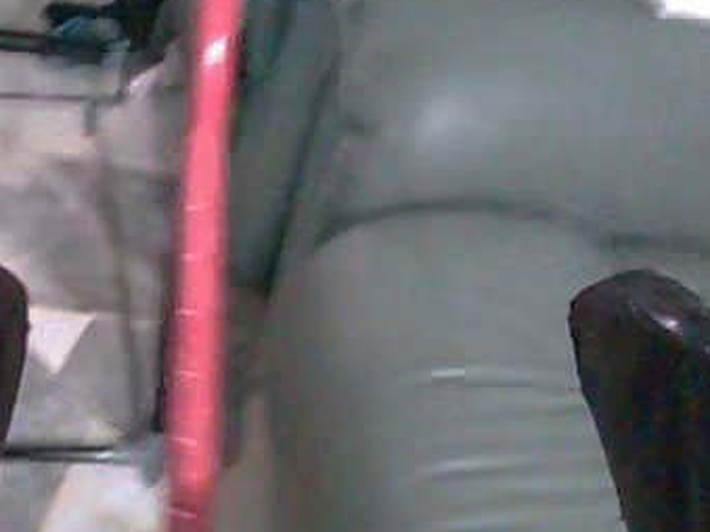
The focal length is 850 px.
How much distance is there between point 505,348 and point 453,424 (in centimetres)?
6.4

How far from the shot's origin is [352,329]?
0.534 meters

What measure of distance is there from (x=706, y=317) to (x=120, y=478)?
0.852m

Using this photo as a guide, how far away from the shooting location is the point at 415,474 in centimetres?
46.8

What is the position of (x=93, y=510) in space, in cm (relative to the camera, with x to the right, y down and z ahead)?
(-26.5, 24.7, 83.5)

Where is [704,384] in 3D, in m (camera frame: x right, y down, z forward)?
(0.030, 0.010, 0.080)

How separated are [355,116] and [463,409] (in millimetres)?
218

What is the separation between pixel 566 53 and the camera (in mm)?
591

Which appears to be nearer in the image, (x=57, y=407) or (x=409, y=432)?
(x=409, y=432)

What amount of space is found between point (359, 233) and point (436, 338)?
3.76 inches

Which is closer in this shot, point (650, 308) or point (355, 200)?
point (650, 308)

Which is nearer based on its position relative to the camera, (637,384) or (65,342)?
(637,384)

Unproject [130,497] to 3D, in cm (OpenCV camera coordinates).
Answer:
(-23.0, 23.8, 85.2)

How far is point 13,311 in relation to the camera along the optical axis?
94 mm

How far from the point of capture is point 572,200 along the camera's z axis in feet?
2.037

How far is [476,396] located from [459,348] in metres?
0.032

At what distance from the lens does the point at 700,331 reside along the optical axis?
86 millimetres

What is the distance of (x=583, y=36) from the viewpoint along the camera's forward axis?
604 mm

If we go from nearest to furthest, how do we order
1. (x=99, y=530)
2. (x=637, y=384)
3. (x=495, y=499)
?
(x=637, y=384) → (x=495, y=499) → (x=99, y=530)

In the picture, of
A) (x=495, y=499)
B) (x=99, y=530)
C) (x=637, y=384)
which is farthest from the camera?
(x=99, y=530)

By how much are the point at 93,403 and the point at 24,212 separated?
34.7 cm

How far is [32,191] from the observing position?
1.160 metres

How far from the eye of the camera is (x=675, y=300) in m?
0.093
